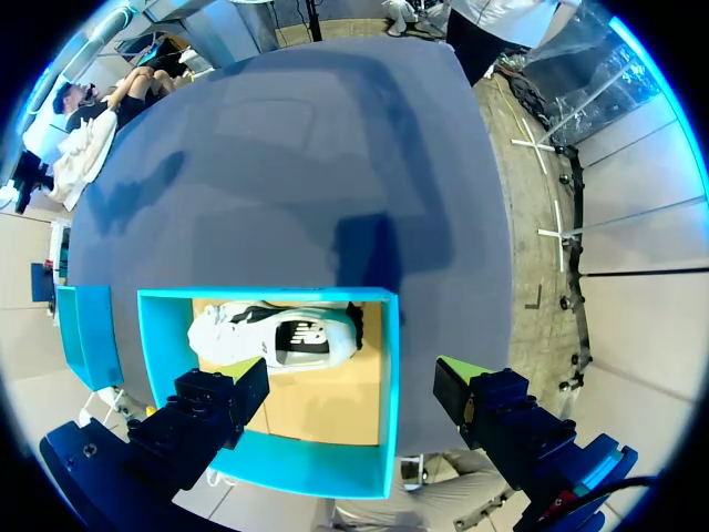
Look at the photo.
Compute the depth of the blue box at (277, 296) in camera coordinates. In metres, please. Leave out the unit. 0.23
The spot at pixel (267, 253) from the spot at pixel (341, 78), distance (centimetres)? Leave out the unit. 41
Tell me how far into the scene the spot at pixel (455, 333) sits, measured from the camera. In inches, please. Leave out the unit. 14
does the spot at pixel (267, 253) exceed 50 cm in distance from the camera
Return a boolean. false
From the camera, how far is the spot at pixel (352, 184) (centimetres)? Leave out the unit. 37
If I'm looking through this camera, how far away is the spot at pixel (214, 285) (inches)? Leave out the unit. 15
